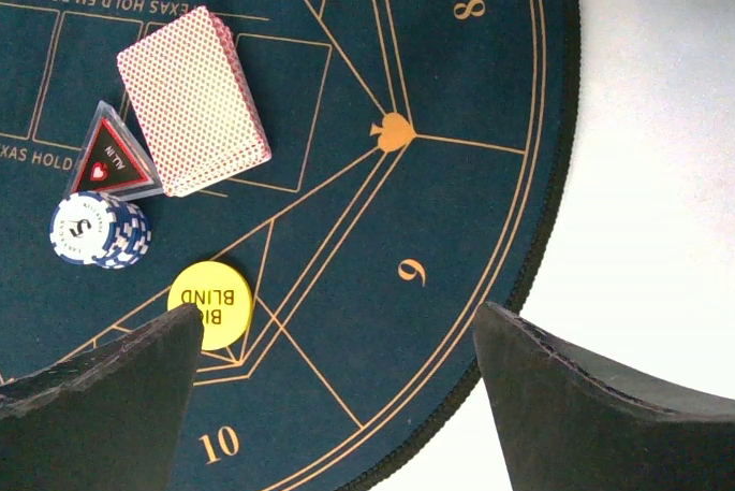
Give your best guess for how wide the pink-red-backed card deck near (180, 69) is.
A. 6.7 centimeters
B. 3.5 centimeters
A
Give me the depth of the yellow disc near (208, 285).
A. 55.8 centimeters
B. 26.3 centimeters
B
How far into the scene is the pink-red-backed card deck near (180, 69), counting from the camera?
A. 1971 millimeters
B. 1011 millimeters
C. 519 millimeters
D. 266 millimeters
D
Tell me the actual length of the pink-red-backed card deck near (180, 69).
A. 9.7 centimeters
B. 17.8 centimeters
A
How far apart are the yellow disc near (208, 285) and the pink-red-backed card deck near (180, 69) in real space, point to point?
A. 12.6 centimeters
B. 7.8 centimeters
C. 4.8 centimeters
A
